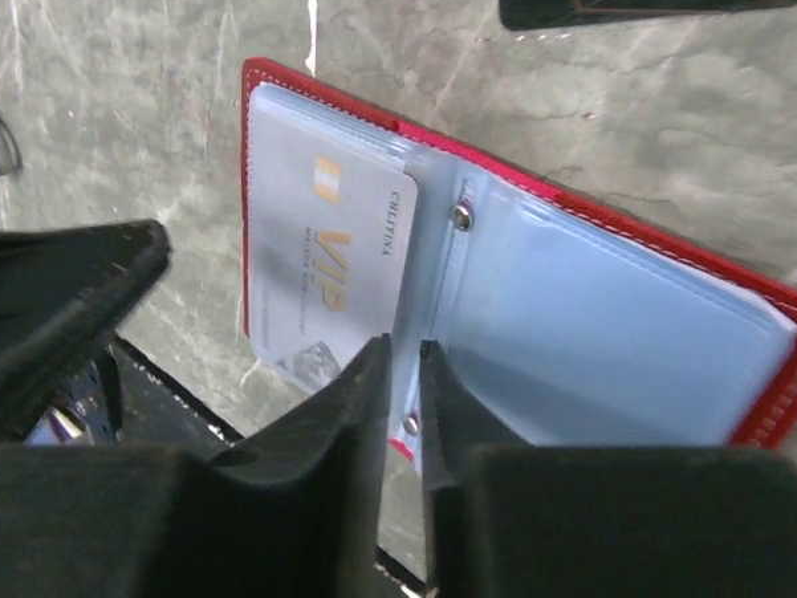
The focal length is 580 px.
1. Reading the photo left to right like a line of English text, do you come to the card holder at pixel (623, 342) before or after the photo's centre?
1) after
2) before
1) after
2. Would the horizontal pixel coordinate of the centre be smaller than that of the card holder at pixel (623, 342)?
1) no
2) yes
2) yes
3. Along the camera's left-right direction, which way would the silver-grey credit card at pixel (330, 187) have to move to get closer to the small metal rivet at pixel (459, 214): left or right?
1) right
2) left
1) right
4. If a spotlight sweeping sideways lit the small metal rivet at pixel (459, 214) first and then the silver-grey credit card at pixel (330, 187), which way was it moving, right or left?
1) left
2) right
1) left
